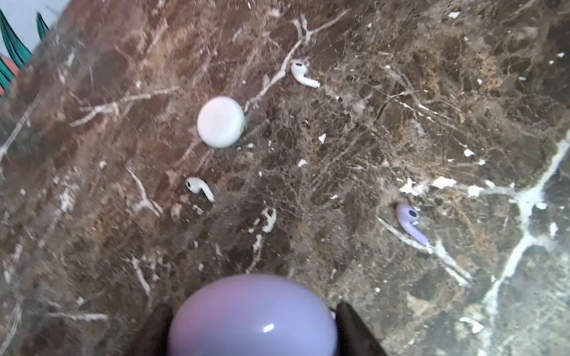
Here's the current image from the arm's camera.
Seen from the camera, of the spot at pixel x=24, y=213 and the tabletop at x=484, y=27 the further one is the spot at pixel x=24, y=213.
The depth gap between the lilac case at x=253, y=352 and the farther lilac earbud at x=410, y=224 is 17 cm.
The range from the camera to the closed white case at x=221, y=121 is 29 cm.
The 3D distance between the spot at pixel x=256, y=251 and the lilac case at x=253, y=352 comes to 21 cm.
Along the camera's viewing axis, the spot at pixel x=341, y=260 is 26 cm out.
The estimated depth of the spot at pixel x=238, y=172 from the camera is 30 cm.
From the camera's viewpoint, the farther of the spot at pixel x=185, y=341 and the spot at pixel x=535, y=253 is the spot at pixel x=535, y=253.
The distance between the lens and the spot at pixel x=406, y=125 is 27 cm.
